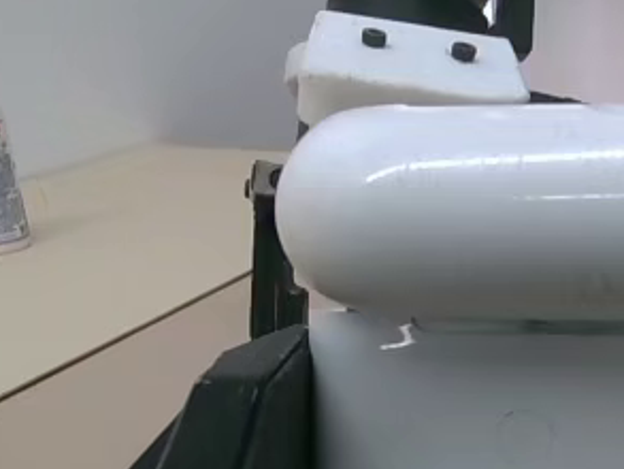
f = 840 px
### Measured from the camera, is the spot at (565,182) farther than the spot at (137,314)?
No.

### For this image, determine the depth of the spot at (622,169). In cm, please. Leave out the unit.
7.4

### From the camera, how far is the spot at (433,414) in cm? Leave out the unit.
8.8

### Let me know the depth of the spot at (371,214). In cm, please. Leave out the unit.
8.0

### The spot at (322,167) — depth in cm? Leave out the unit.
8.2

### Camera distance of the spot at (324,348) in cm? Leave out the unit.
9.3

